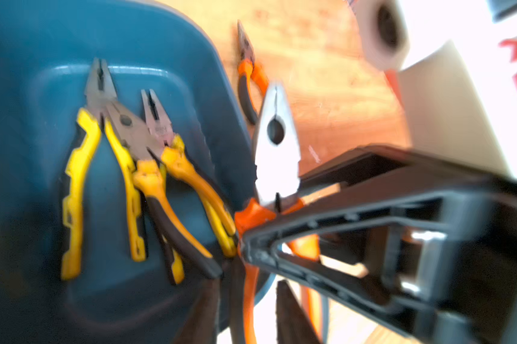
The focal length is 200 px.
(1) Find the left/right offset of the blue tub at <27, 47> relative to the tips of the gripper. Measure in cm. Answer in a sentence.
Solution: I need to move sideways to line up with the blue tub at <27, 47>, and the move is 16.3 centimeters left.
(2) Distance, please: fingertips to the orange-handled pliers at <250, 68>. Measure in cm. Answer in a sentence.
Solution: The straight-line distance between the gripper tips and the orange-handled pliers at <250, 68> is 25.9 centimeters.
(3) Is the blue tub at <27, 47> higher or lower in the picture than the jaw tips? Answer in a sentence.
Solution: The blue tub at <27, 47> is higher in the picture.
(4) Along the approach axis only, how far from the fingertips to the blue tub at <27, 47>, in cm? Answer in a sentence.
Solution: Looking down the gripper's axis, the fingertips are behind the blue tub at <27, 47> by 11.4 centimeters.
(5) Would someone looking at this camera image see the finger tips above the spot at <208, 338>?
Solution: Yes.
